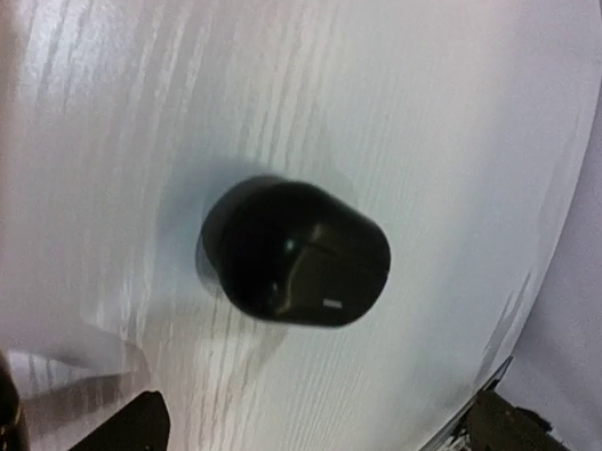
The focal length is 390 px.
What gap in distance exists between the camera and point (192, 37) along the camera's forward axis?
0.270 feet

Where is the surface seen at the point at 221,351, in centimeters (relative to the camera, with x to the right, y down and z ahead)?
(-2.7, 4.3, 12.6)

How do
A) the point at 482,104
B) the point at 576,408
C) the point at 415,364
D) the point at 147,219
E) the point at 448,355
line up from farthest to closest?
the point at 576,408 > the point at 448,355 > the point at 415,364 > the point at 482,104 > the point at 147,219

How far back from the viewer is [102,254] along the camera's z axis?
0.283 ft

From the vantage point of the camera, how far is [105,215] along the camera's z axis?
3.30 inches

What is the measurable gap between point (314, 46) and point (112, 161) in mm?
67

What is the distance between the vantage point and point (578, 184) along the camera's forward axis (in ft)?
2.275

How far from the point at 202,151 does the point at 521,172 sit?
0.297 m

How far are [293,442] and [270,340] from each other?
84 mm

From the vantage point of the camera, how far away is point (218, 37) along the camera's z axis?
8.7cm

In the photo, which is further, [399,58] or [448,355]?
[448,355]

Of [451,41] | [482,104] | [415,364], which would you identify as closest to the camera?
[451,41]

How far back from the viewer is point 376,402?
24.2 cm

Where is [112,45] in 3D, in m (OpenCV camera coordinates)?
(-0.041, -0.038, 0.071)

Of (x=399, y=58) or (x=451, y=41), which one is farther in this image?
(x=451, y=41)

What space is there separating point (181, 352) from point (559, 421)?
0.971 m

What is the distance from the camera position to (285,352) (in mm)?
150

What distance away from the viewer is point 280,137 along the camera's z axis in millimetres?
112

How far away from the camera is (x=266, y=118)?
4.16 inches

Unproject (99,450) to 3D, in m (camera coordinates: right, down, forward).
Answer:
(-0.042, 0.047, 0.064)

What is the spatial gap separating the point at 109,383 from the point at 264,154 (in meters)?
0.082

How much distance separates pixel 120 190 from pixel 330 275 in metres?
0.058

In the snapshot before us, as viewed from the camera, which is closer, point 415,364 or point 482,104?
point 482,104
